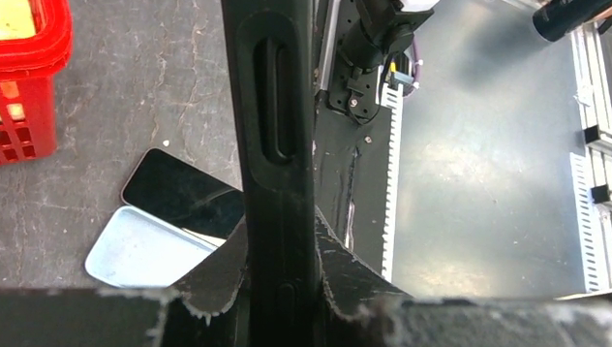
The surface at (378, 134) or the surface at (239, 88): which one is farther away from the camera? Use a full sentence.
Given the surface at (378, 134) and the surface at (239, 88), the farther one from the lens is the surface at (378, 134).

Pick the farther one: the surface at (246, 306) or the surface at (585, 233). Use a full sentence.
Of the two, the surface at (246, 306) and the surface at (585, 233), the farther is the surface at (585, 233).

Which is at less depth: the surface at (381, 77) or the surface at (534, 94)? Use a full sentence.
Measured from the camera, the closer of the surface at (381, 77) and the surface at (534, 94) is the surface at (381, 77).

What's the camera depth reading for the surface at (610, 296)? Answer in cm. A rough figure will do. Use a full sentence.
Relative to the camera, the surface at (610, 296) sits at a depth of 65 centimeters.

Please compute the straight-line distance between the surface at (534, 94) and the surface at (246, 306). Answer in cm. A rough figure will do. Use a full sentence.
Going straight from the surface at (534, 94) to the surface at (246, 306) covers 80 centimeters.

